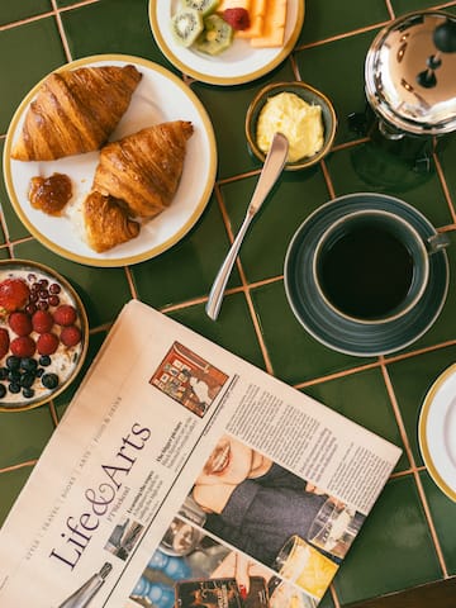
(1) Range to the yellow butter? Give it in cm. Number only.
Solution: 93.9
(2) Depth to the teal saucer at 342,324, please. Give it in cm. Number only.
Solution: 92.8
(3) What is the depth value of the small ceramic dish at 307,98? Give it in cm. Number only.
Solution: 95.6
